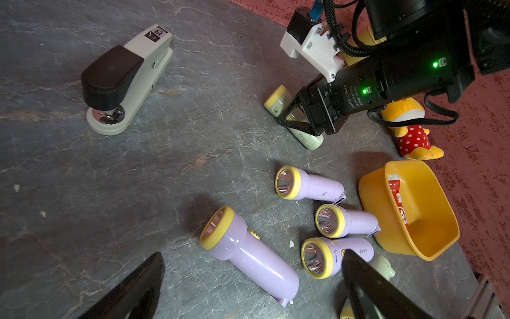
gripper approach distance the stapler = 4.5 inches
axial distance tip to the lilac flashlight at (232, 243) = 2.3 inches
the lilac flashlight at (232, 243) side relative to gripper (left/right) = left
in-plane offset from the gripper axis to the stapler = left 4.8 inches, up 2.9 inches
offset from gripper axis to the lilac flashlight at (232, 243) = left 0.8 inches, down 2.4 inches
